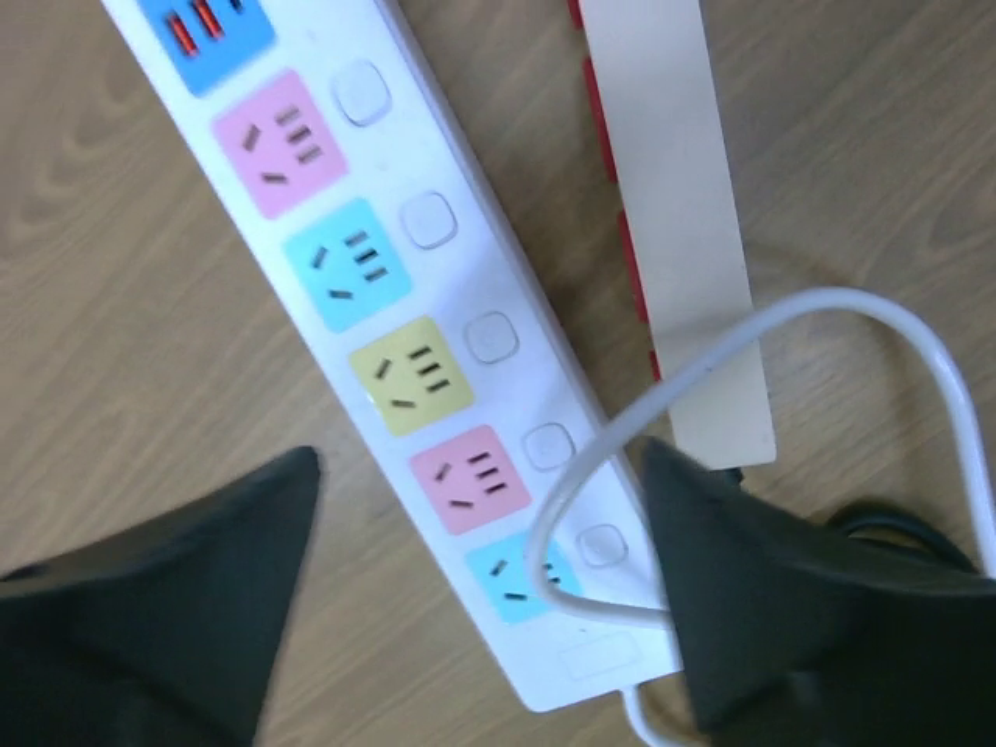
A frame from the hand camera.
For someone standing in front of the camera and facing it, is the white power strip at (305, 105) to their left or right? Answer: right
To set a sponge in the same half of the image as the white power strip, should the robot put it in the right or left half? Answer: left
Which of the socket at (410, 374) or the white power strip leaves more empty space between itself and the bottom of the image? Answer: the white power strip
